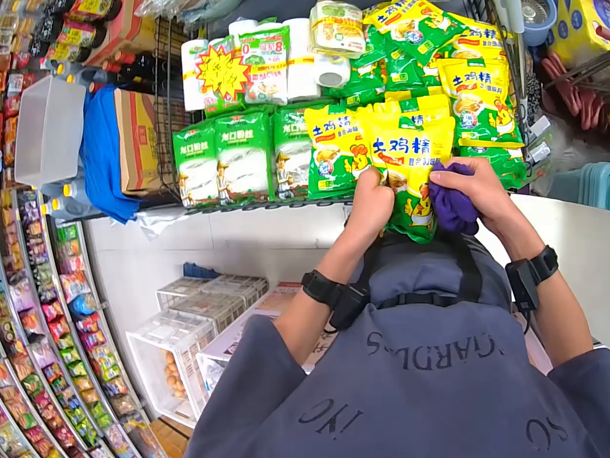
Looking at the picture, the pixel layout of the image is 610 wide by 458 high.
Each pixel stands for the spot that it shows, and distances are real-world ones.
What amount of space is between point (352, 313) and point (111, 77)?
0.981 meters

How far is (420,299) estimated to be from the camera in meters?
0.368

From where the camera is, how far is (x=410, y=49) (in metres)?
0.470

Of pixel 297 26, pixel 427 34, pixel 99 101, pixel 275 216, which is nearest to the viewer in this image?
pixel 427 34

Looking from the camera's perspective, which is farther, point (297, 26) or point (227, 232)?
point (227, 232)

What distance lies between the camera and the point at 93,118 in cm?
64.6

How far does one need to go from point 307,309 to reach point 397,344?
153 mm

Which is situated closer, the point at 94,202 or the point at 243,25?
the point at 243,25

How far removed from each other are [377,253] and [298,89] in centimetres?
38.6

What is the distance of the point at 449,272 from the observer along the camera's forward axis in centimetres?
37.7

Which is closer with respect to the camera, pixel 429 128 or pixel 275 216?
pixel 429 128

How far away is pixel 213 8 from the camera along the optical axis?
23.94 inches

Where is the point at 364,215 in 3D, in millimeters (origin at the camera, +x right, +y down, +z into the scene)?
(79, -19, 395)

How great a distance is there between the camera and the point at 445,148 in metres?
0.388

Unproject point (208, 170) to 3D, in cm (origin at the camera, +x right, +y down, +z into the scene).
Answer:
(-22.8, -14.0, 67.1)

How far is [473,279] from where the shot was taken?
36.1 centimetres

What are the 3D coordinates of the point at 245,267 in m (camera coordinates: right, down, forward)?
(-0.314, 0.199, 1.538)

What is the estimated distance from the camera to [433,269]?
385 millimetres

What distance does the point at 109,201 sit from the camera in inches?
26.37

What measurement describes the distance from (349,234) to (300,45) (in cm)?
44.8

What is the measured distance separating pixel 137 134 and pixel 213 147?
222 mm

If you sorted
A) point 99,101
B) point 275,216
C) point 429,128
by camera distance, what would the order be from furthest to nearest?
1. point 275,216
2. point 99,101
3. point 429,128

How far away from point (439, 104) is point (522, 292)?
0.372 meters
